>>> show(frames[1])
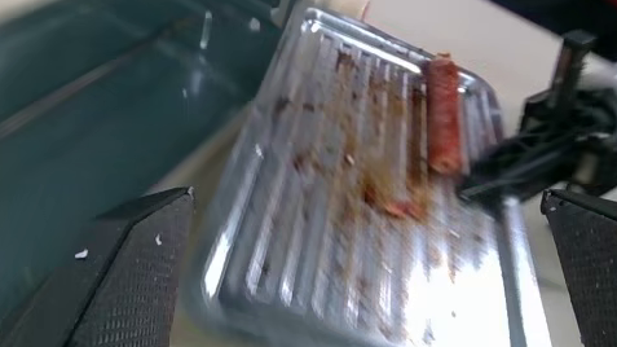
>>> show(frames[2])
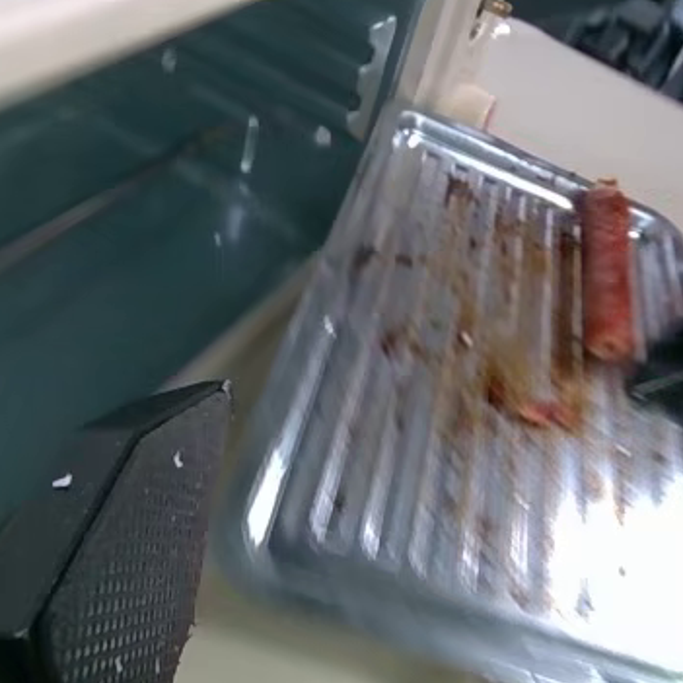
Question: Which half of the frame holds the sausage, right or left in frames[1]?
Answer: right

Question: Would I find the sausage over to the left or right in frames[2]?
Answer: right

